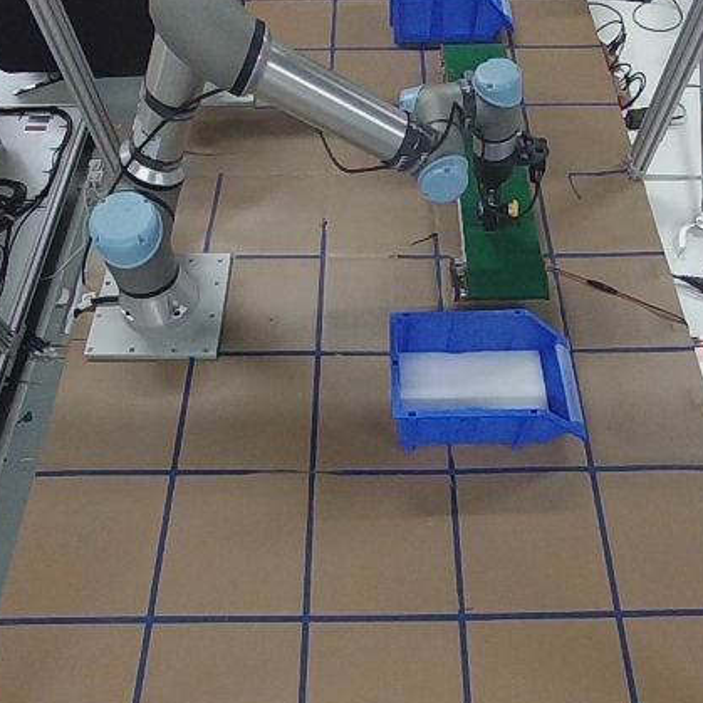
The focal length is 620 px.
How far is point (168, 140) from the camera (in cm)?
101.6
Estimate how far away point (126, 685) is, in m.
0.899
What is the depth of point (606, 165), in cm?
141.9
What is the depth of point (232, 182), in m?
1.407
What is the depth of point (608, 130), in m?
1.487
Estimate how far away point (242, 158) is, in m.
1.447
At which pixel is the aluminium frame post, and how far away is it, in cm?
(702, 24), 109.8 cm
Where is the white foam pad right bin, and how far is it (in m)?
(440, 380), 1.116 m
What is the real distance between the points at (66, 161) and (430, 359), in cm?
199.4
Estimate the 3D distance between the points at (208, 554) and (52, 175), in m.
1.960
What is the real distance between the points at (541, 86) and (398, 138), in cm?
88.6
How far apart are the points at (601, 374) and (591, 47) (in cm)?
102.1
